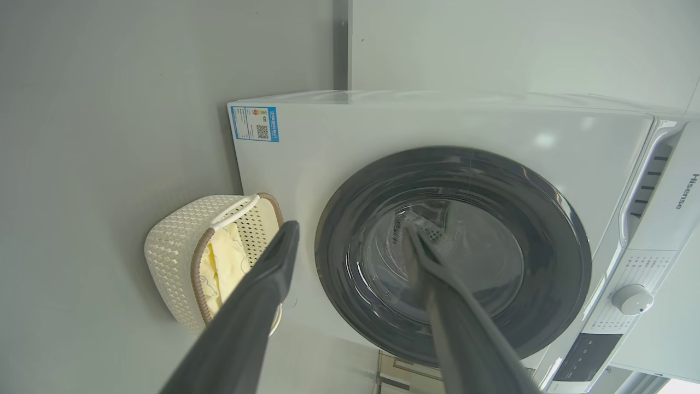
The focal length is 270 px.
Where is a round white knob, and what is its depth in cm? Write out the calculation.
Pixel: (633, 299)
Edges: (620, 311), (643, 287)
Span in pixels = √((643 − 620)² + (311 − 287)²) = 33 px
Real span ≈ 5.2 cm
Distance from the camera = focal length × real span ÷ span in pixels = 270 × 5.2 ÷ 33 = 42.5 cm
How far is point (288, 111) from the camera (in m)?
0.477
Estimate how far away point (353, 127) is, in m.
0.452
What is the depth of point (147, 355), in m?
0.466
